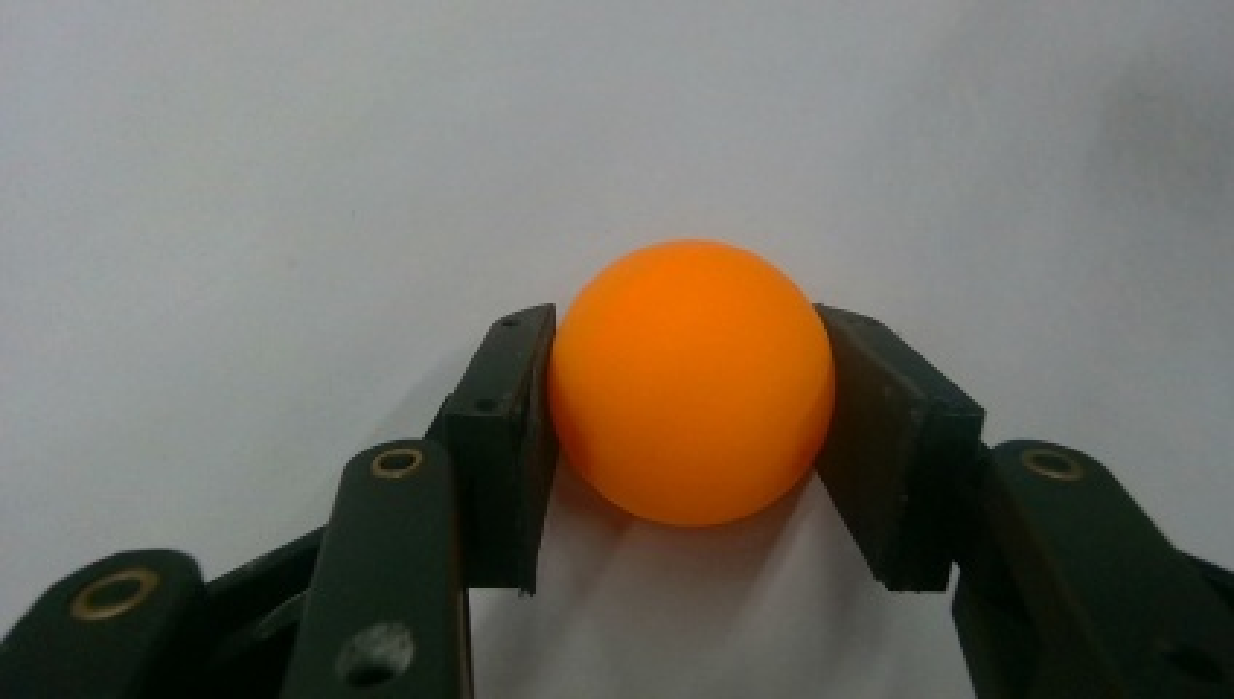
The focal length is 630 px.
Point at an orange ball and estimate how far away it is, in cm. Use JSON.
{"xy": [691, 368], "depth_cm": 7.7}
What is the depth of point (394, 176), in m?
0.137
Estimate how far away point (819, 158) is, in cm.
14.3
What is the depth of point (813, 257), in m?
0.129
